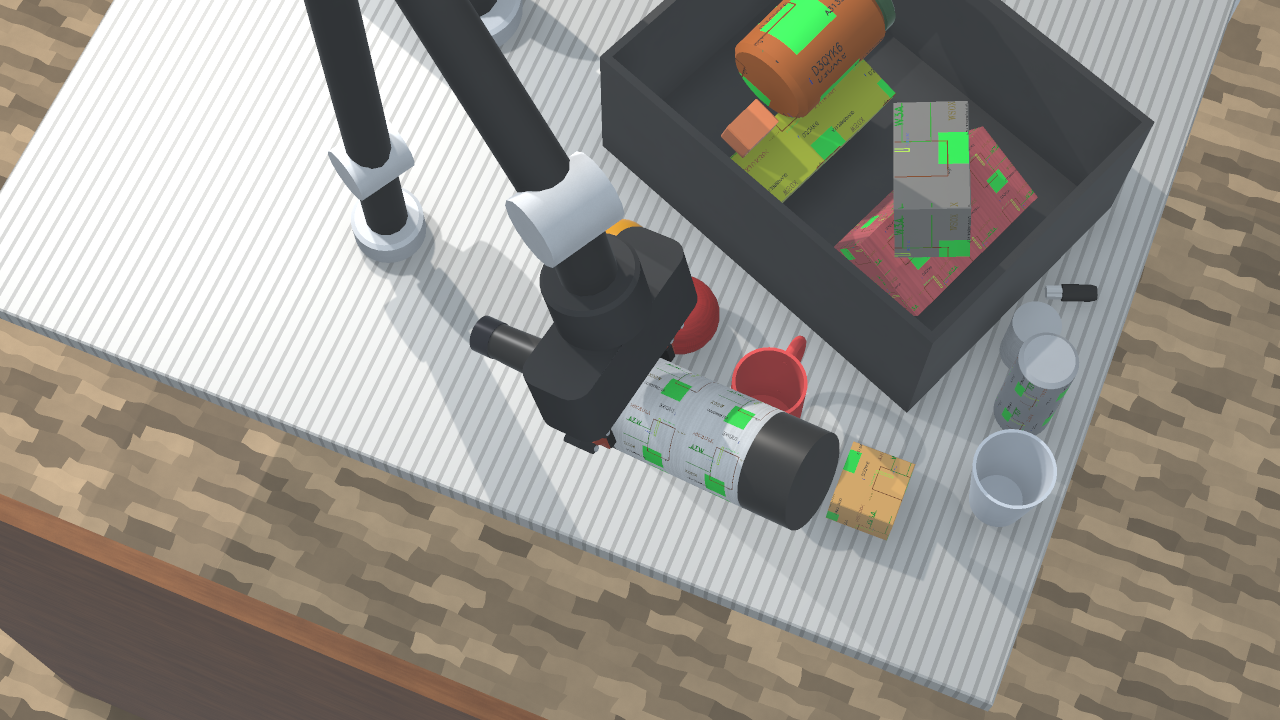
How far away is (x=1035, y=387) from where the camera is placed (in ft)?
5.568

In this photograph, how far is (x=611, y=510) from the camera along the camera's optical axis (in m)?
1.785

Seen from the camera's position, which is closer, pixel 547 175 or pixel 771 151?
pixel 547 175

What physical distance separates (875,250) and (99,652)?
0.974 metres

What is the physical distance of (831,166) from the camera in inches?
75.35

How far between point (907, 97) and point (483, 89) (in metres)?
0.803

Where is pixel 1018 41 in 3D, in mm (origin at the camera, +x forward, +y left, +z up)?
(1802, -349, 294)

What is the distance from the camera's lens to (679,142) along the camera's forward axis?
69.67 inches

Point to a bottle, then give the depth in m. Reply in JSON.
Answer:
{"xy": [707, 435], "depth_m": 1.398}

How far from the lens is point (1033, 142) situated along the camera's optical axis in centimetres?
191.0

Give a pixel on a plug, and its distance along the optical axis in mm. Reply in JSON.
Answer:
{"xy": [1072, 292], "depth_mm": 1855}

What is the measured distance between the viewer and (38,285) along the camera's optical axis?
6.125 ft

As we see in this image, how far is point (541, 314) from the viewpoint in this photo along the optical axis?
185.8cm

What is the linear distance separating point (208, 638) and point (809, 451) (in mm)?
632

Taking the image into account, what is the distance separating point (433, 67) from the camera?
6.421 ft

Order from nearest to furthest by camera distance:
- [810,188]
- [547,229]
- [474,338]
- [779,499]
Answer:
[547,229] → [779,499] → [474,338] → [810,188]

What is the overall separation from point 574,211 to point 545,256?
0.127 ft

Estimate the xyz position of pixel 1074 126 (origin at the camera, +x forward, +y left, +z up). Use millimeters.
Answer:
(1834, -408, 219)

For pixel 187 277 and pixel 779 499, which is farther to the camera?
pixel 187 277
